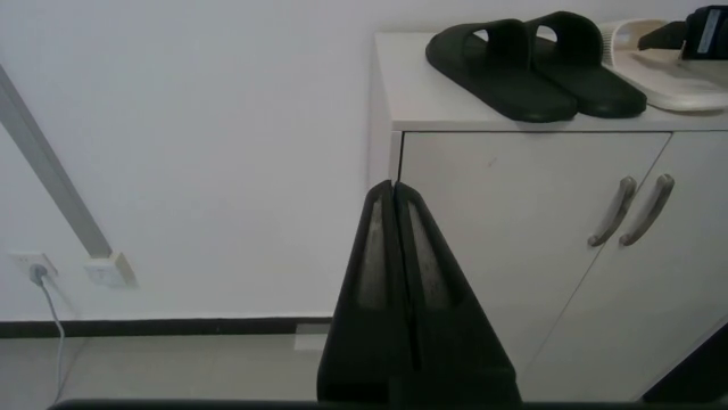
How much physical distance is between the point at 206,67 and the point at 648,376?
0.893m

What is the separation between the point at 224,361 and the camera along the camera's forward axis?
2.926ft

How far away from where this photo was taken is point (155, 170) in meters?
0.641

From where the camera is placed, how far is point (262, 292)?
0.852 meters

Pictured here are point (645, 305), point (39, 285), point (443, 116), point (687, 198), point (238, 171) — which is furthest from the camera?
point (39, 285)

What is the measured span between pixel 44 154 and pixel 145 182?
152mm

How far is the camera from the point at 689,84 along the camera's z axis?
1.115ft

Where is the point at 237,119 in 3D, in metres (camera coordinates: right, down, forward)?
(-0.197, -0.144, 0.590)

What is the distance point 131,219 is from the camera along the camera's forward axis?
70.3 cm

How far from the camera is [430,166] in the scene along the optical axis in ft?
1.062

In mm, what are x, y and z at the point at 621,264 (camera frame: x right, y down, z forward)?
(314, 67, 435)

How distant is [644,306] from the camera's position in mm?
495

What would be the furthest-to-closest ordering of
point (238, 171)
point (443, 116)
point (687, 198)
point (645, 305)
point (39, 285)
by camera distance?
point (39, 285)
point (238, 171)
point (645, 305)
point (687, 198)
point (443, 116)

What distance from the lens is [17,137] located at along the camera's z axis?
577mm

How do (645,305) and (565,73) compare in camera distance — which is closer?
(565,73)

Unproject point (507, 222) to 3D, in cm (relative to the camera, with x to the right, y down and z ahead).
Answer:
(15.2, 1.4, 37.6)

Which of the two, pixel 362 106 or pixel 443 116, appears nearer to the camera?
pixel 443 116

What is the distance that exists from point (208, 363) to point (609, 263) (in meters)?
0.861

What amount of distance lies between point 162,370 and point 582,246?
3.035ft

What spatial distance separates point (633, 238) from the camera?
0.396 meters

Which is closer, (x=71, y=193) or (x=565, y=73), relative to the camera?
(x=565, y=73)

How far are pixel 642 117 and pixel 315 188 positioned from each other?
1.598 ft

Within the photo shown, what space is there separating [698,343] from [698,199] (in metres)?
0.339
